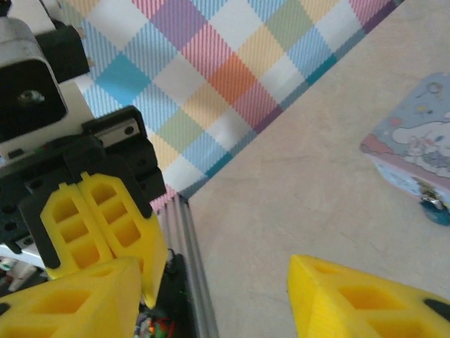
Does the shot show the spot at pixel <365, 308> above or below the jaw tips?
below
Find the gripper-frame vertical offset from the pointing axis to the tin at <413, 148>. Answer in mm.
down 51
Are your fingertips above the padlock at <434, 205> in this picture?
no
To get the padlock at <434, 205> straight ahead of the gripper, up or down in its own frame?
down
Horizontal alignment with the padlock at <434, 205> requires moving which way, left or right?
right
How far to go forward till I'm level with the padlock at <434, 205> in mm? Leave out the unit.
179
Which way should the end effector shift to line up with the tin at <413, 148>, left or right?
right
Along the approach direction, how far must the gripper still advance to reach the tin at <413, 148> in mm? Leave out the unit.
212
